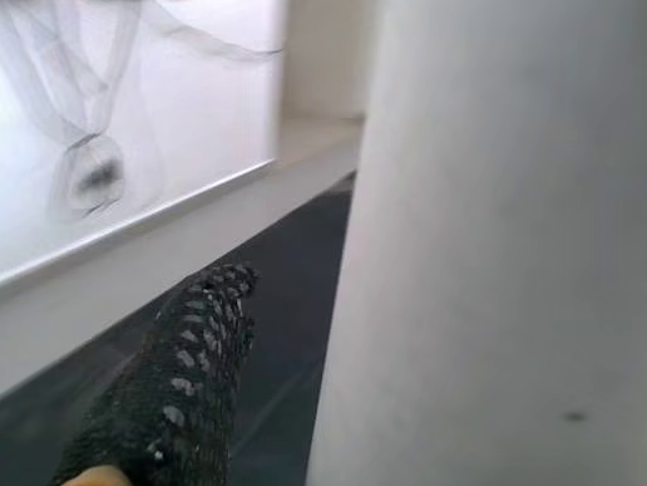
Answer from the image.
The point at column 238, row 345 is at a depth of three inches.
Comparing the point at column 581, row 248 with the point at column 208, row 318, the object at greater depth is the point at column 208, row 318.
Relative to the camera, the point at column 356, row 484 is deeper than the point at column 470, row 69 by one inch.
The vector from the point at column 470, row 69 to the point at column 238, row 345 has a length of two inches.
